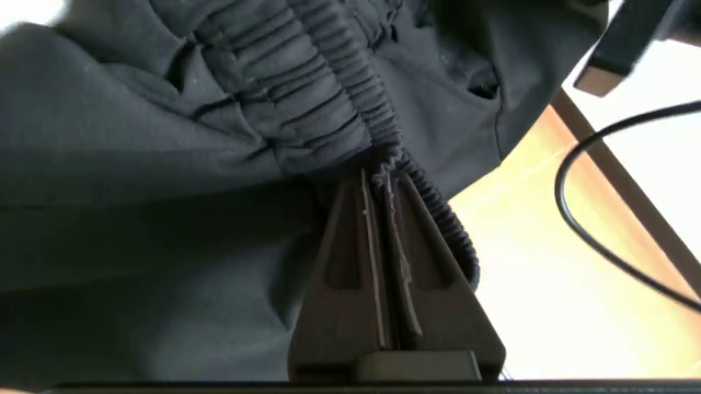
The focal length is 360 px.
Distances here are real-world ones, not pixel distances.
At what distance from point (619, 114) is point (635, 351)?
2.540 feet

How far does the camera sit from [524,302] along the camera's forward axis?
1163 millimetres

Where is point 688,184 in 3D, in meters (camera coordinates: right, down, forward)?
(1.032, -0.046, 1.064)

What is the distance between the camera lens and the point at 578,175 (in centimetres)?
130.4

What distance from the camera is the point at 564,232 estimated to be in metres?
1.235

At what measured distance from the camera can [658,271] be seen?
1.222 m

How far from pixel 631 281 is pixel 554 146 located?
53.7cm

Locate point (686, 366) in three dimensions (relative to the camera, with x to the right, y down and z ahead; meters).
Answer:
(1.094, 0.540, 1.140)

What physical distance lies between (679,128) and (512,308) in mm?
714

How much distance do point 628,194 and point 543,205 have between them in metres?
0.293

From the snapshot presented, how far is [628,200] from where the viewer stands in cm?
125.7

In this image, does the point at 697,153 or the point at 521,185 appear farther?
the point at 521,185

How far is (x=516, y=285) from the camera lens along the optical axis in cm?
117.8

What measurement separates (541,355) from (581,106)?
2.781ft

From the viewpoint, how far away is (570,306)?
3.839 feet

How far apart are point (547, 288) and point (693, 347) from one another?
0.507m

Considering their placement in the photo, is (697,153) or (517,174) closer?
(697,153)

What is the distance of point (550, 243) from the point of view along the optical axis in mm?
1229

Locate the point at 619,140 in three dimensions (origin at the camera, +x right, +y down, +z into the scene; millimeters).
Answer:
(915, -199, 1183)

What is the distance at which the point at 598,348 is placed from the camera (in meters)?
1.139
